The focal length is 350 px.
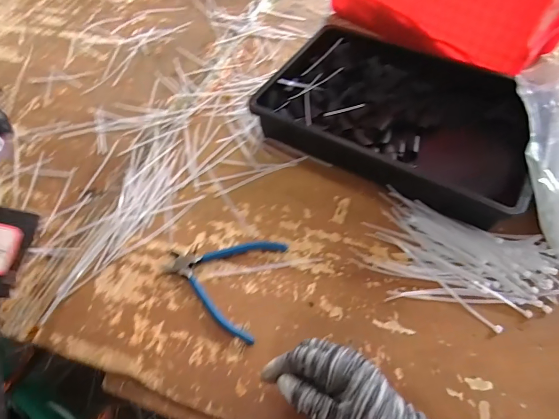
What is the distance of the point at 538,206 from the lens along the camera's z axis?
0.405 meters

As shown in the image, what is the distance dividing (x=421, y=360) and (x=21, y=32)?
0.963 meters

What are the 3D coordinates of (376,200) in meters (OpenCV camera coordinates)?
(0.129, -0.012, 0.473)

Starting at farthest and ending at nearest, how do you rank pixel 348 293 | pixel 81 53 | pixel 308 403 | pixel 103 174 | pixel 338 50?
pixel 81 53 → pixel 338 50 → pixel 103 174 → pixel 348 293 → pixel 308 403

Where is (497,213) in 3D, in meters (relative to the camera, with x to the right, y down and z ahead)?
(0.238, 0.004, 0.388)

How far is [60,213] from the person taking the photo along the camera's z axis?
47.7cm

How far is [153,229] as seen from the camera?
466mm

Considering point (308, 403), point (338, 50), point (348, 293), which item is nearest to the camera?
point (308, 403)

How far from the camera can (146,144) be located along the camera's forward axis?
54.4 centimetres

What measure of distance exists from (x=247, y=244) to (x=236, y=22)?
51.5cm

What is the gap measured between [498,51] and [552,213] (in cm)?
28.9

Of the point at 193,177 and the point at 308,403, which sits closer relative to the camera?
the point at 308,403

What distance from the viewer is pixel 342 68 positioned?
0.566 meters

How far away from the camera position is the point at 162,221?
1.551 feet

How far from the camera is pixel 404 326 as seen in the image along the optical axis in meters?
0.385

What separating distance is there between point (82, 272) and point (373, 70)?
512 millimetres

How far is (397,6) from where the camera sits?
2.080 feet

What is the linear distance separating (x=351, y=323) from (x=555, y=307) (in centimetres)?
21.7

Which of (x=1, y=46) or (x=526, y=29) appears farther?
(x=1, y=46)

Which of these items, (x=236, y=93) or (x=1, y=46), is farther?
(x=1, y=46)

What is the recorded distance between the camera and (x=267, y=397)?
0.352 m

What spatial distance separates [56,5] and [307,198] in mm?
783

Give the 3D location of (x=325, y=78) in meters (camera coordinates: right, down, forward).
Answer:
(0.072, -0.206, 0.555)
